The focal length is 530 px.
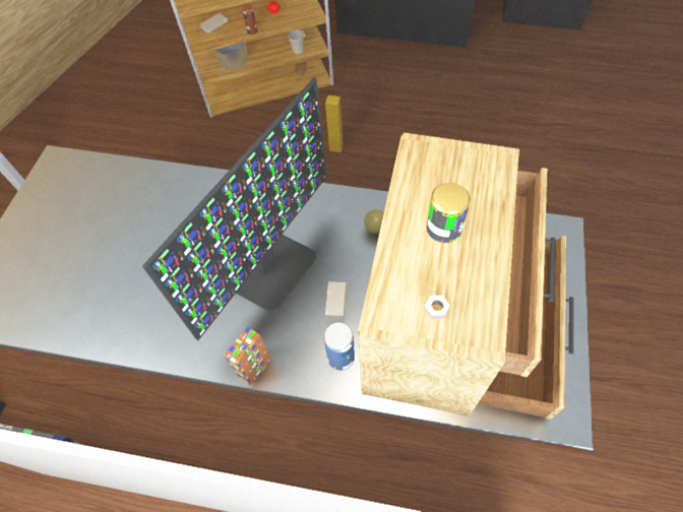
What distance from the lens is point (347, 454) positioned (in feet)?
6.643

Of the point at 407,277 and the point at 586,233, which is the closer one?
the point at 407,277

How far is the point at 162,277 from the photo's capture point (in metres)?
1.037

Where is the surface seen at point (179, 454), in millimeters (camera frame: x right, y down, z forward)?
(-620, 760, 2054)

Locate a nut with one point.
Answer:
(438,302)

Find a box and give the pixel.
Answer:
(248, 356)

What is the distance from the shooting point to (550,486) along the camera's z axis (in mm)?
1934

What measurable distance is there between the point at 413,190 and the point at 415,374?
38.9 centimetres

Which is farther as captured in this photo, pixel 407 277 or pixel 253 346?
pixel 253 346

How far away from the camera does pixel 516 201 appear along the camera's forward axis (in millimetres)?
1260

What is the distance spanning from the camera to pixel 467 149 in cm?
119.3

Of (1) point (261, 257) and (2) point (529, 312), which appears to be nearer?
(2) point (529, 312)

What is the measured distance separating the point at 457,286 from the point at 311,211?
2.247 feet

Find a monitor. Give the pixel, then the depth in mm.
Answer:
(247,224), 1238 mm

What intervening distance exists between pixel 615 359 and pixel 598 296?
11.47 inches

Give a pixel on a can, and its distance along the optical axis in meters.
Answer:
(447, 212), 0.977 meters

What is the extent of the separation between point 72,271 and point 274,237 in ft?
1.977

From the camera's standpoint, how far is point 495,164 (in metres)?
1.168

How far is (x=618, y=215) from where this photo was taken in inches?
99.47

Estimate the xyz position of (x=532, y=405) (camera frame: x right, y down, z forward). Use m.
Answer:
(0.433, 0.340, 1.191)

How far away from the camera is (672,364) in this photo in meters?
2.145
